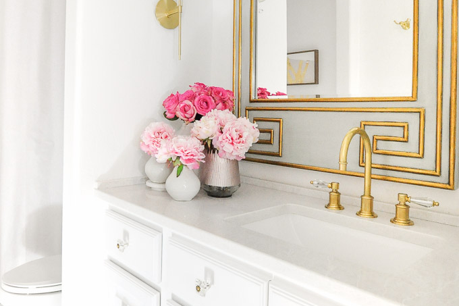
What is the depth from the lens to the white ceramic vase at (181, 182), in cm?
123.2
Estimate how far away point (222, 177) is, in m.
1.287
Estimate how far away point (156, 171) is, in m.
1.371
